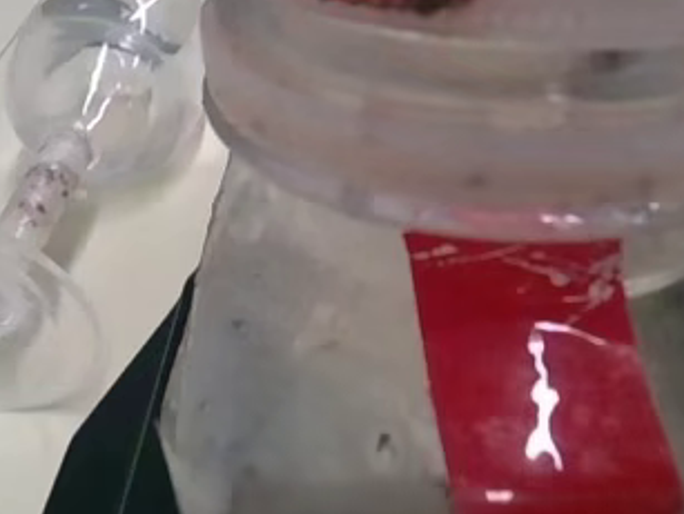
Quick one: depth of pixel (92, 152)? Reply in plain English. The camera sees pixel (92, 152) at a depth of 30.7 cm.
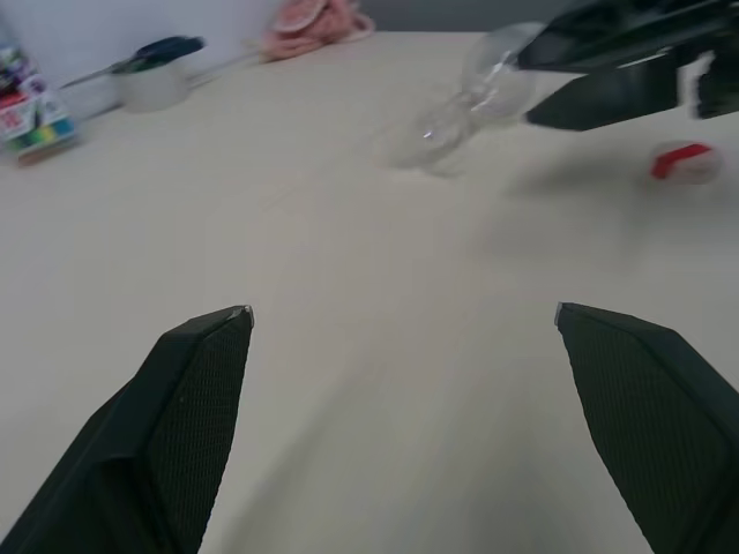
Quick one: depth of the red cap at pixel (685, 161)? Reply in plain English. The camera sees the red cap at pixel (685, 161) at a depth of 27.0 cm.
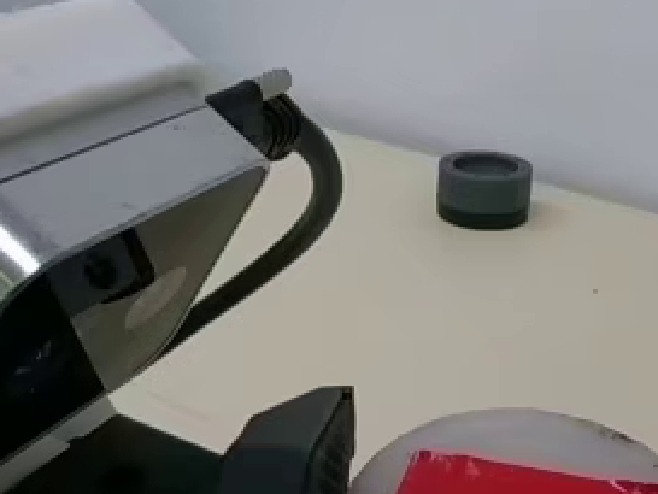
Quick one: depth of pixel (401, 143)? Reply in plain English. The camera sees pixel (401, 143) at a depth of 80.1 cm.
